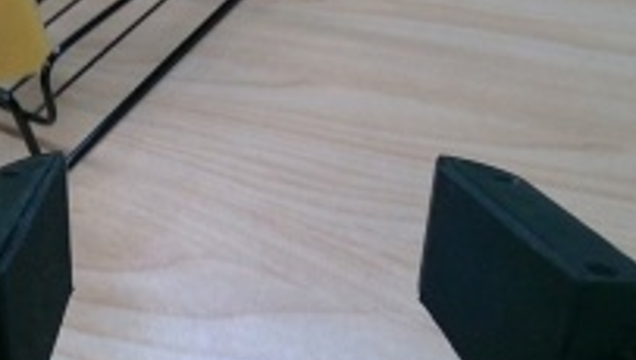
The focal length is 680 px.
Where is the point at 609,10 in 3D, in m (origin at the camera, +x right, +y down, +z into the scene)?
(0.118, -0.070, 0.309)

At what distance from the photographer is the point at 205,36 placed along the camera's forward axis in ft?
1.031

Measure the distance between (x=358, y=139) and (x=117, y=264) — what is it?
0.100 meters

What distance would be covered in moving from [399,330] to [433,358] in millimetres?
12

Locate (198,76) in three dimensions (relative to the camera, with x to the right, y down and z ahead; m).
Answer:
(-0.052, -0.045, 0.293)

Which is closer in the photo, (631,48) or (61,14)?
(631,48)

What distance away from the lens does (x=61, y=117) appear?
0.914 feet

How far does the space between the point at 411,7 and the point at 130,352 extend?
0.663ft

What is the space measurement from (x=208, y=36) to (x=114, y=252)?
129 mm

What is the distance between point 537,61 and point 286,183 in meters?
0.115

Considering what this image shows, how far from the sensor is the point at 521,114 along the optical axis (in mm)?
267

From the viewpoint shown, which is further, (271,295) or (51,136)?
(51,136)

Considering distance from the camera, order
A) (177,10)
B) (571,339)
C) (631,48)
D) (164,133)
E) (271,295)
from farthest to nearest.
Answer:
(177,10) → (631,48) → (164,133) → (271,295) → (571,339)

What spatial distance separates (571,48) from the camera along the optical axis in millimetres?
292

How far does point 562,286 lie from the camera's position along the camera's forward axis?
3.00 inches

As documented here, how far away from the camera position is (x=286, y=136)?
0.263 metres

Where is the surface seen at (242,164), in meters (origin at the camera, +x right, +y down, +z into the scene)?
(-0.029, -0.006, 0.253)

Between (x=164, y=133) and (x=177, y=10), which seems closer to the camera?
(x=164, y=133)

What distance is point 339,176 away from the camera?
0.247 metres

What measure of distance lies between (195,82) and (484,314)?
8.74 inches

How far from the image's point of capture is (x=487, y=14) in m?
0.314

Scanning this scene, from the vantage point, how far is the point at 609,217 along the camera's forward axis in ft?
0.757

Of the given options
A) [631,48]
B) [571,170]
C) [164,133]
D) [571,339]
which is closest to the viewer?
[571,339]
